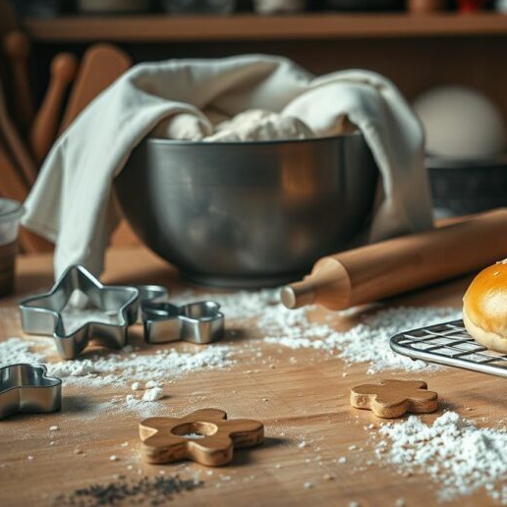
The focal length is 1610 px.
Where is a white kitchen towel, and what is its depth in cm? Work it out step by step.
Pixel: (228, 91)
Edges: (44, 164), (416, 119)
Apparent size = √((416 − 44)² + (164 − 119)²) = 375 px
Real size ≈ 31.2 cm
Distance = focal length × real size ÷ apparent size = 1610 × 31.2 ÷ 375 = 134.0 cm
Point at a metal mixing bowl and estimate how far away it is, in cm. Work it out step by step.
Pixel: (248, 204)
Edges: (123, 210), (374, 197)
Apparent size = √((374 − 123)² + (210 − 197)²) = 251 px
Real size ≈ 20.2 cm
Distance = focal length × real size ÷ apparent size = 1610 × 20.2 ÷ 251 = 129.6 cm
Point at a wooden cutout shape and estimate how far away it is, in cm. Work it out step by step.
Pixel: (197, 437)
Edges: (141, 439), (263, 433)
Apparent size = √((263 − 141)² + (439 − 433)²) = 122 px
Real size ≈ 7.4 cm
Distance = focal length × real size ÷ apparent size = 1610 × 7.4 ÷ 122 = 97.7 cm
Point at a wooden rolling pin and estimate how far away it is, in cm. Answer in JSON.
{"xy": [407, 261], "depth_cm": 127.9}
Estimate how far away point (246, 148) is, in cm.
126.0
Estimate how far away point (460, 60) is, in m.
2.249
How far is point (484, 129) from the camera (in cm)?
202.1
